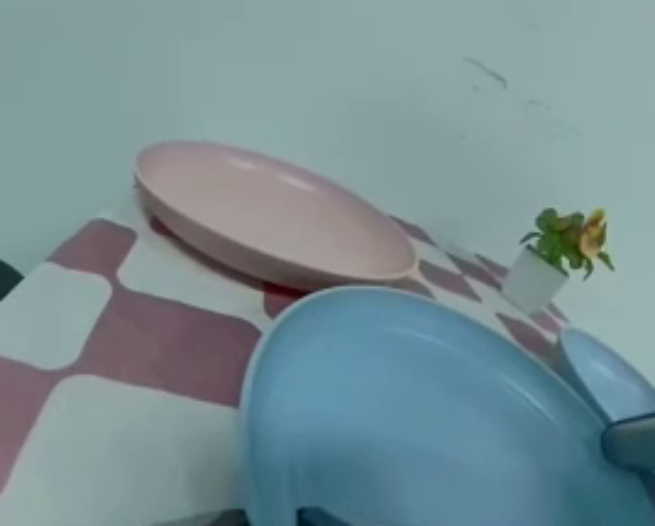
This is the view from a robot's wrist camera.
Relative to the camera, the surface at (32, 236) sits at a depth of 0.486 m.
Looking through the camera, the surface at (284, 45) is about 0.451 m away.
The distance between the lens and the surface at (89, 152) is 0.457 m.
